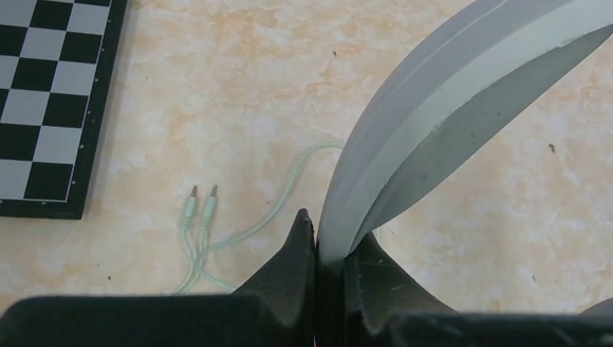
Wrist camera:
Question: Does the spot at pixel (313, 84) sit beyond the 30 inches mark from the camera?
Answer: nope

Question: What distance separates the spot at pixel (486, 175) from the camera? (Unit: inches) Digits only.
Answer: 19.6

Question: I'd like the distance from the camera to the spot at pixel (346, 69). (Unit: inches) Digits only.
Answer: 20.6

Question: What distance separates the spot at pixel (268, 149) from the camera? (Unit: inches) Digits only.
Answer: 18.9

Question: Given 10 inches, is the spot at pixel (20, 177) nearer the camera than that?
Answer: nope

